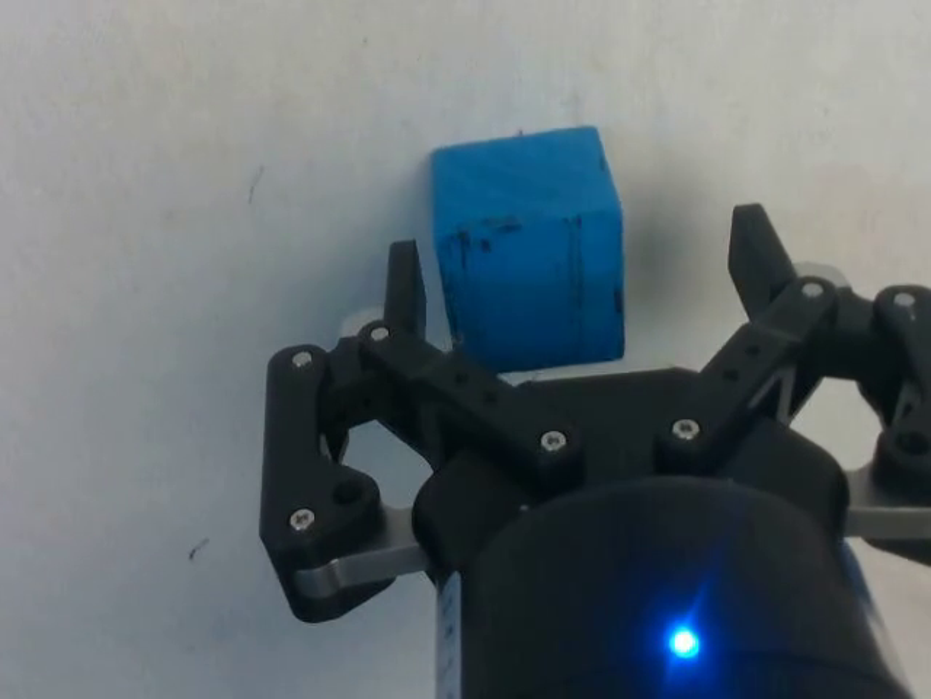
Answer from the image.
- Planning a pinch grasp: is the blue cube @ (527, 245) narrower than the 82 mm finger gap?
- yes
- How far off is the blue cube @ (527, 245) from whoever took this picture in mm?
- 228 mm
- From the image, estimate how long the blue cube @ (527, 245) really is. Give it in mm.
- 68 mm
